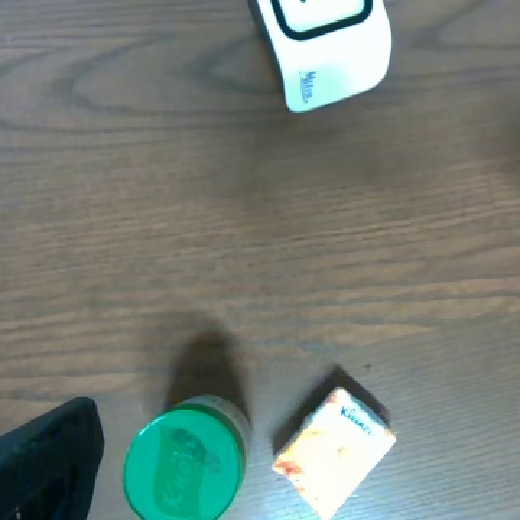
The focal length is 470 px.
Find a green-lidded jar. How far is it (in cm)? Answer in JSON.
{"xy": [187, 454], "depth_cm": 25.8}
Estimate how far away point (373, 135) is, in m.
0.39
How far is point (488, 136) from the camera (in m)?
0.40
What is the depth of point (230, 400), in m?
0.34
